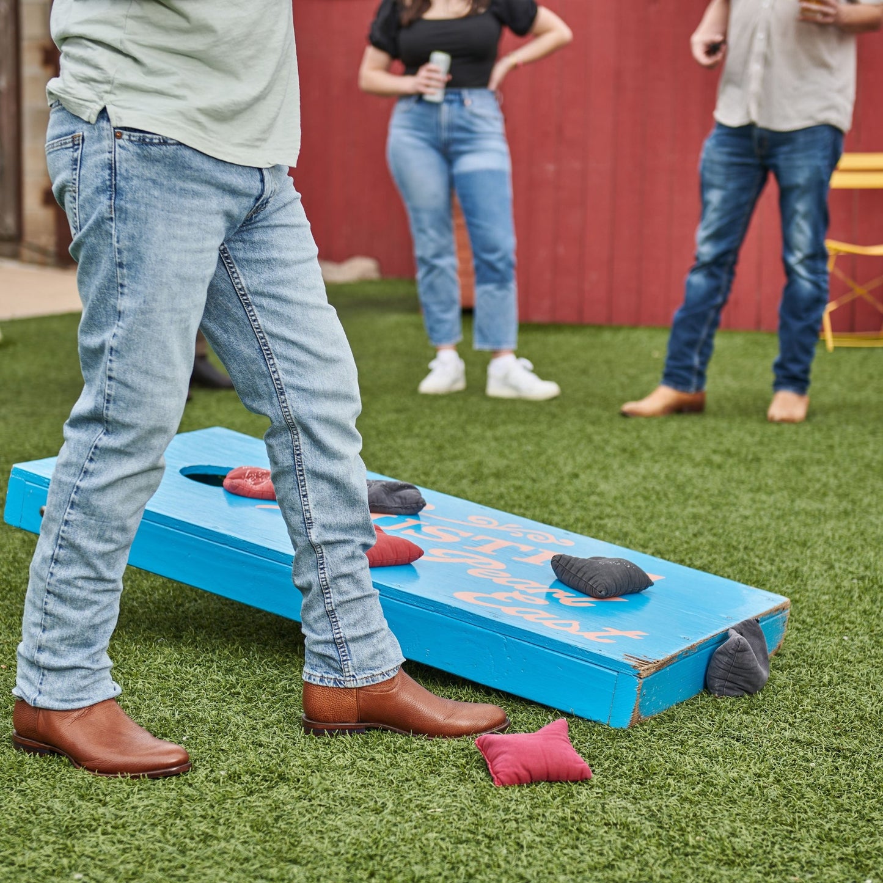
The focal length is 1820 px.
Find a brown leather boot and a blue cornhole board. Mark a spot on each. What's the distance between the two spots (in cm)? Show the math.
Brown leather boot: pixel (396, 710), depth ≈ 251.4 cm
Blue cornhole board: pixel (450, 586), depth ≈ 272.2 cm
Difference across the image ≈ 17.3 cm
Depth difference = 272.2 - 251.4 = 20.8 cm
Total distance = √(difference across the image² + depth difference²) = √(17.3² + 20.8²) = 27.1 cm
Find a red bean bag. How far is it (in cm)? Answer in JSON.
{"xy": [533, 756], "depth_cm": 240.3}
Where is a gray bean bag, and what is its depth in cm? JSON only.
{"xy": [600, 575], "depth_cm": 279.6}
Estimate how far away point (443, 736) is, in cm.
251.5
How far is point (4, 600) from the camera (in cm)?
303.4
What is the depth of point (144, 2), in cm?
224.1
